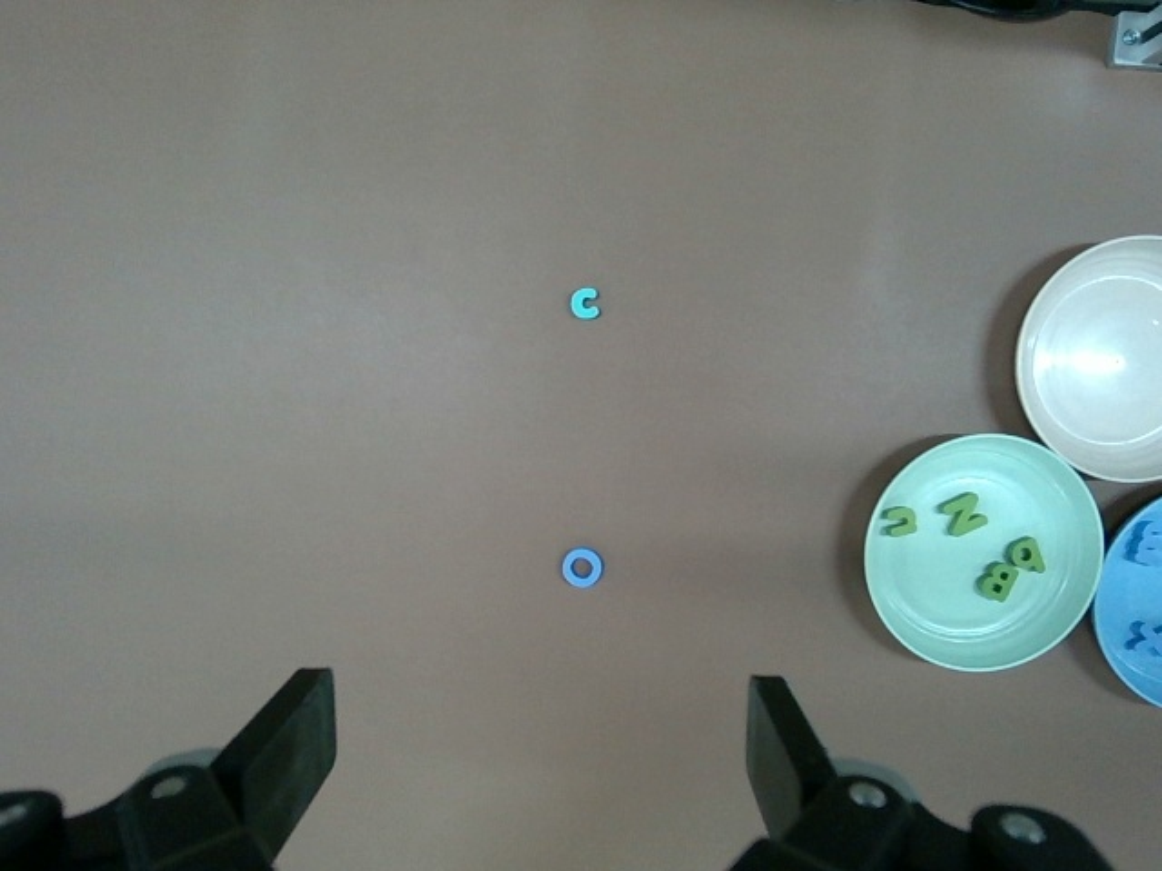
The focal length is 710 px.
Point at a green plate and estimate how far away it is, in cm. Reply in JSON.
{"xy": [983, 552], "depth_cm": 59.0}
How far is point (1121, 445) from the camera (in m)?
0.583
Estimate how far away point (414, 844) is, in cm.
61.2
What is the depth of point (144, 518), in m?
0.588
